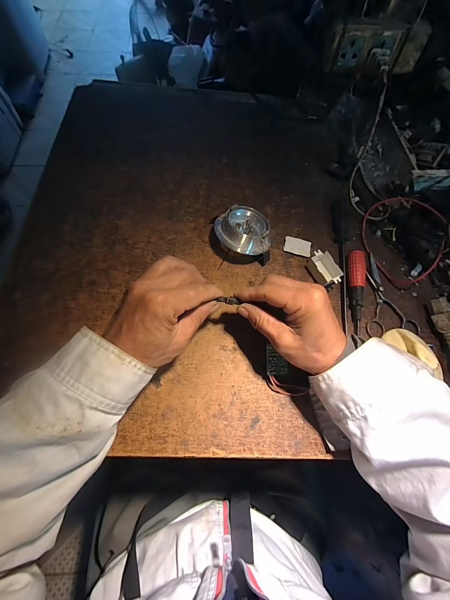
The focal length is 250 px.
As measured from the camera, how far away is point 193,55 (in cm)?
151.3

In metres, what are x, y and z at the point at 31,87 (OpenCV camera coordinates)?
(-1.239, -1.360, 1.599)

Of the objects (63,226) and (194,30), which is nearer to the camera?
(63,226)

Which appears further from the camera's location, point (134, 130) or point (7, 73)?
point (7, 73)

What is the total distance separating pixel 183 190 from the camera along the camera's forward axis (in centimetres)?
39.6

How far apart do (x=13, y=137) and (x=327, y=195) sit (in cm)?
189.1

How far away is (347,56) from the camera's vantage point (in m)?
0.376

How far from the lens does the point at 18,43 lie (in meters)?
1.480

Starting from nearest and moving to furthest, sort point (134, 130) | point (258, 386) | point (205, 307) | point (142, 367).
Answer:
point (142, 367) < point (205, 307) < point (258, 386) < point (134, 130)

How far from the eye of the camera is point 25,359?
28.4cm

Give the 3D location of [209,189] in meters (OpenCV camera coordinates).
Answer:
(-0.024, -0.177, 0.401)

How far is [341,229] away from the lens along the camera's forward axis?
1.250 ft

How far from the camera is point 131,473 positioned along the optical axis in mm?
516

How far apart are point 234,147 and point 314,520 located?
0.698 m

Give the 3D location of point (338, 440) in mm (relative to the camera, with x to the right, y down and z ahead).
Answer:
(127, 157, 280)

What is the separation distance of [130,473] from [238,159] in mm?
643

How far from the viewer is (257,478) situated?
0.497 meters

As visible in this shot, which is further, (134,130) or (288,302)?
(134,130)

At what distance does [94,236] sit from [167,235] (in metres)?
0.101

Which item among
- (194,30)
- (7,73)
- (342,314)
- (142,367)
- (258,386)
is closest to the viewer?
(142,367)

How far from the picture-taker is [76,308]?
31.6 cm

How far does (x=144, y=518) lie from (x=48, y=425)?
38.9cm

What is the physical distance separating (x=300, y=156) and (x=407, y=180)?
180mm
